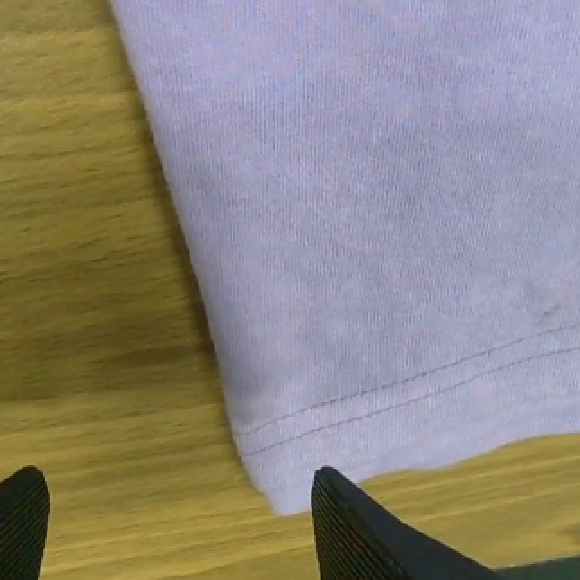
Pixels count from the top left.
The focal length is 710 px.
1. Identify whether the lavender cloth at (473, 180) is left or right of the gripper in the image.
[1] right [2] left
1
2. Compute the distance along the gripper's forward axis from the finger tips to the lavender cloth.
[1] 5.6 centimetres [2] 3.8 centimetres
2
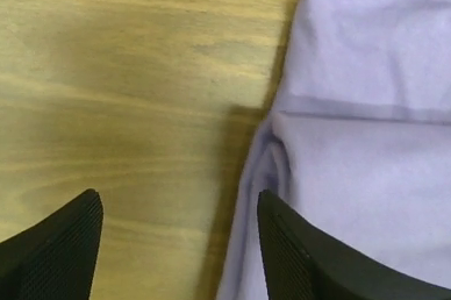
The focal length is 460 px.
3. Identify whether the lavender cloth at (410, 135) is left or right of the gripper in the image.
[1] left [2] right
2
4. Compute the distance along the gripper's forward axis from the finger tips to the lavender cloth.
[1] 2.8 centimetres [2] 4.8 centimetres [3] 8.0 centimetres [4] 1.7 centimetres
2
